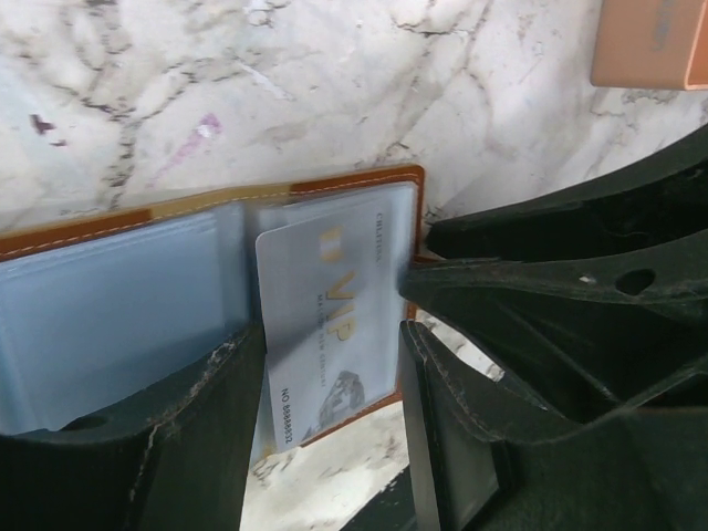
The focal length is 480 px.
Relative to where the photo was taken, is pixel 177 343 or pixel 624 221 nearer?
pixel 177 343

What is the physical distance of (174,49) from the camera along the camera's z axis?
12.0cm

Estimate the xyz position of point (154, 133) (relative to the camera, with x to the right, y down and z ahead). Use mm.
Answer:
(-51, -34, 123)

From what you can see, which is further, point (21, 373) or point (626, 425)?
point (21, 373)

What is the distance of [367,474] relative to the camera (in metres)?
0.227

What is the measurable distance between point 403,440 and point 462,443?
0.180 meters

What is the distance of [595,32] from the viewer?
8.86 inches

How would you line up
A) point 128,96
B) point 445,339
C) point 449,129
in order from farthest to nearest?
point 445,339 → point 449,129 → point 128,96

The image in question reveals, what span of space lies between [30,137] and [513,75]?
175mm

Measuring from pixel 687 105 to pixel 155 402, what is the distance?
0.368m

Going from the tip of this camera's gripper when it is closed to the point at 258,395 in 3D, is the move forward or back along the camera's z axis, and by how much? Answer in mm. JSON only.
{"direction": "back", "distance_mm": 20}

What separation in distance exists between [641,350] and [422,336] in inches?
2.80

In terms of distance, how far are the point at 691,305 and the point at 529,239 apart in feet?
0.208

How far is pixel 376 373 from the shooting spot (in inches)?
7.55

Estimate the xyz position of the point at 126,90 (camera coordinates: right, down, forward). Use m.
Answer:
(-0.055, -0.042, 0.116)

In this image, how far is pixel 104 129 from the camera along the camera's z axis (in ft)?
0.380

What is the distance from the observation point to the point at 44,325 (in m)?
0.111

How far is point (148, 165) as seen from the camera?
0.408 ft

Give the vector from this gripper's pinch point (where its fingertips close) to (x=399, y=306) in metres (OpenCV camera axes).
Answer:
(0.024, -0.004, 0.037)

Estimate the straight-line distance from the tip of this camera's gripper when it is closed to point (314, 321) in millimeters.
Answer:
15

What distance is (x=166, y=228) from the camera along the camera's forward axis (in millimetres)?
126

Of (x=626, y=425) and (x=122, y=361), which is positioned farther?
(x=122, y=361)

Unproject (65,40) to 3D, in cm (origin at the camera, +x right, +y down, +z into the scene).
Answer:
(-6.4, -5.0, 10.6)

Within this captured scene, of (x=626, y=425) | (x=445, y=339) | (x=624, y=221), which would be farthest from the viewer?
(x=445, y=339)

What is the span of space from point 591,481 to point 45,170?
0.123 meters

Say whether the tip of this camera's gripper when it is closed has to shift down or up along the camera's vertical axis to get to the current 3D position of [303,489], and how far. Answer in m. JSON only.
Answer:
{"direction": "down", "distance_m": 0.076}

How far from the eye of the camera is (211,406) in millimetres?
88
